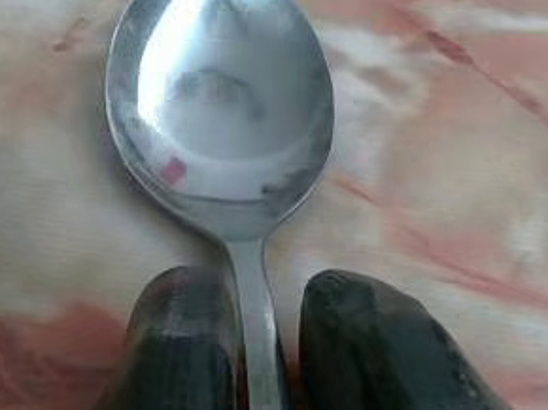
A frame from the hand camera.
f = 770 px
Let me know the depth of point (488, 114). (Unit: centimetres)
15.7cm.
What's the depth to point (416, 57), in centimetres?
Depth: 16.7cm.
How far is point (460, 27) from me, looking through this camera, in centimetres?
Point (460, 27) sits about 17.7cm away.
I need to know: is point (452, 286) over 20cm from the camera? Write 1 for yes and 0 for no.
0
